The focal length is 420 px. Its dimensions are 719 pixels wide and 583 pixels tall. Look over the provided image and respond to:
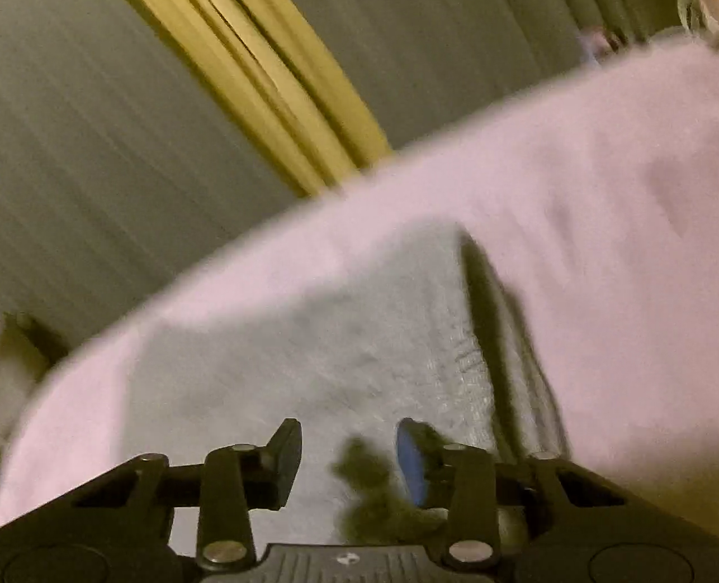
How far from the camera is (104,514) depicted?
55 mm

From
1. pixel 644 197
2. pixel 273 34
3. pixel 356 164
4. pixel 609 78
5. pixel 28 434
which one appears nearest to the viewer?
pixel 644 197

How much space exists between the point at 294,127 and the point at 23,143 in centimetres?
89.6

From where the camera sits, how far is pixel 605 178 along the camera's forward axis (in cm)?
31.6

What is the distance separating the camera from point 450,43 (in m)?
0.997

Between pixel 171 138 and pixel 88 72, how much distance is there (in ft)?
1.152

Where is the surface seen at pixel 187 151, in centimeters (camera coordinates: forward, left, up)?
(108.2, 49.7, 42.3)

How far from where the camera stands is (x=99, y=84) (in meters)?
0.897

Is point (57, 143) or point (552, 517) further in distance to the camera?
point (57, 143)

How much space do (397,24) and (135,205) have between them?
0.951m

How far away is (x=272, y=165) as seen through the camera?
3.769ft

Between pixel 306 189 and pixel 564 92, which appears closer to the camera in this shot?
pixel 564 92

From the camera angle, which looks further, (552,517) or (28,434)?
(28,434)

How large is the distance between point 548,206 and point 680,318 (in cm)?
15.7

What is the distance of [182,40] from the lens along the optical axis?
0.881 meters

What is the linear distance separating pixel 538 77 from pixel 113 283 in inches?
62.40

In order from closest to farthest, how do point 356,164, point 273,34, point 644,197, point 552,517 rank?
point 552,517 < point 644,197 < point 273,34 < point 356,164

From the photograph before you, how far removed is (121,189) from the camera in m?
1.107

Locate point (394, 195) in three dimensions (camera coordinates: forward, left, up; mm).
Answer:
(467, -40, 112)

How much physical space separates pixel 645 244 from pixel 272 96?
1.023 meters

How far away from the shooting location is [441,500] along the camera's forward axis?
8.9cm

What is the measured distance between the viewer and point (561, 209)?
321 mm

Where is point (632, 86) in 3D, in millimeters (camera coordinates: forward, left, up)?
(386, -341, 270)
